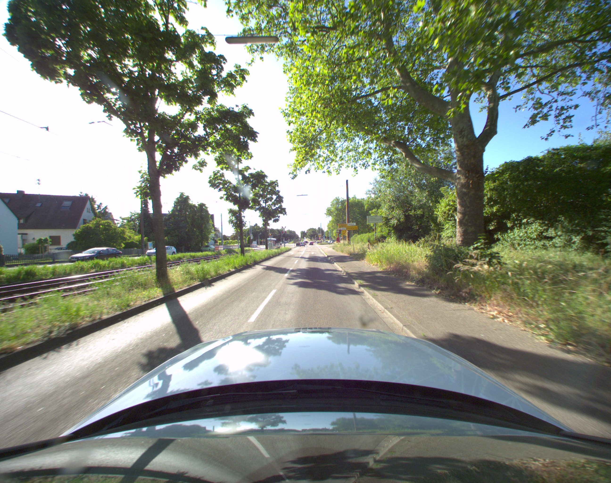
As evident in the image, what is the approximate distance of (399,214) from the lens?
2280 centimetres

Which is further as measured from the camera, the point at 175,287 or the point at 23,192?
the point at 23,192

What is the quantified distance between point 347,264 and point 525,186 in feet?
28.7

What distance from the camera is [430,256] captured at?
733 centimetres

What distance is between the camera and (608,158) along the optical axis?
29.4ft

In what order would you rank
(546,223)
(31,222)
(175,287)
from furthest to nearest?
(31,222) → (546,223) → (175,287)

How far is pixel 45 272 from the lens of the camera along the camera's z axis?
37.3 ft

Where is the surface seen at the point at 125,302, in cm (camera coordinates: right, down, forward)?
(-429, 143, 531)

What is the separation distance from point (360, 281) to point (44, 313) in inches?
305

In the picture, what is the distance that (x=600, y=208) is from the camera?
29.0 feet

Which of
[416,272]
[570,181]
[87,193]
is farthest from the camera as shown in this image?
[87,193]

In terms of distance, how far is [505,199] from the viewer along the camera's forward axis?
10.3 m

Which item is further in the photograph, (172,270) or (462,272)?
(172,270)

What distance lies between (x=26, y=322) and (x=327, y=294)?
5.98m

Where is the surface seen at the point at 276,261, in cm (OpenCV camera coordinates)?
(-274, 170, 1885)

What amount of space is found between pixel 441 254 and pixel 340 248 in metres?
18.0

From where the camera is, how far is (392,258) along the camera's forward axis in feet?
34.3

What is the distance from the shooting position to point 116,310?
16.3ft

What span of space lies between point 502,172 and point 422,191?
8.53 m

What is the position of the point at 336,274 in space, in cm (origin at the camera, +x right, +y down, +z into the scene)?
(125, 158, 1073)

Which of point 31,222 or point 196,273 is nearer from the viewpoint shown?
point 196,273

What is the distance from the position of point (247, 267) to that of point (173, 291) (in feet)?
23.7

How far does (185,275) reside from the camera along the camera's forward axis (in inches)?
342
